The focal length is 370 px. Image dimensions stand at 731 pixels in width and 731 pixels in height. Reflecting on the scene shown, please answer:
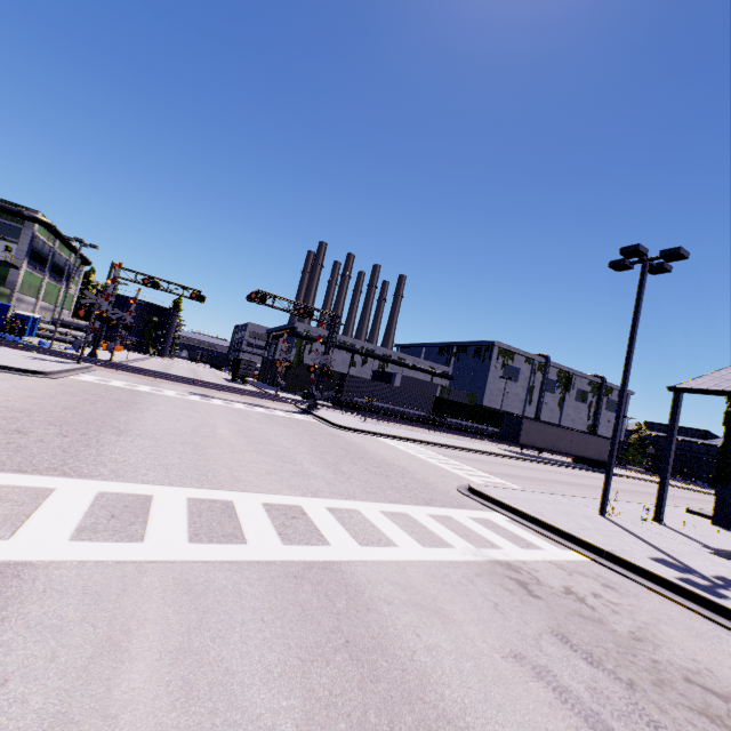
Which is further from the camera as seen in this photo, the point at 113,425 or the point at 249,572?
the point at 113,425

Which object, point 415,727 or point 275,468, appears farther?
point 275,468

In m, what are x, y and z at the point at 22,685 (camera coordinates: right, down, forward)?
(-2.51, 2.34, 2.67)

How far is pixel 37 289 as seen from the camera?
1944 inches

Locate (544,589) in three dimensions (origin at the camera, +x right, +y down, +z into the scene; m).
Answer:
(3.13, 3.93, 6.39)

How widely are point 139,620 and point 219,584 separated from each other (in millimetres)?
987

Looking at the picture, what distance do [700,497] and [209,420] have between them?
156 ft

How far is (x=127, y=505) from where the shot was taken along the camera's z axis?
5965 millimetres

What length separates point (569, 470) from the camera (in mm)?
33875

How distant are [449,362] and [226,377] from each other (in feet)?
134

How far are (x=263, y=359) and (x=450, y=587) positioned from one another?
7102cm

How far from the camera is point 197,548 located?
5.12m

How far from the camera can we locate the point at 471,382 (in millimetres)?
63844

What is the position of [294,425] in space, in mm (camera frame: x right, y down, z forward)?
(-4044, 3397, 20703)

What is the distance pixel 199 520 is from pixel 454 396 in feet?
185

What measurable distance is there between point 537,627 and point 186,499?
6050mm

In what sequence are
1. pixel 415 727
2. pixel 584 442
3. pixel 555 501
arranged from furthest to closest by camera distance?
pixel 584 442, pixel 555 501, pixel 415 727

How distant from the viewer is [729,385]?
14125 millimetres

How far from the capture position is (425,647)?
414 cm

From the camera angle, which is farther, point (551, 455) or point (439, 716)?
point (551, 455)

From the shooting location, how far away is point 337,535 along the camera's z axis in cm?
671

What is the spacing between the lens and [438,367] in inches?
2643

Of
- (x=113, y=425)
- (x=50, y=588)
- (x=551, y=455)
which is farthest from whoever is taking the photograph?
(x=551, y=455)
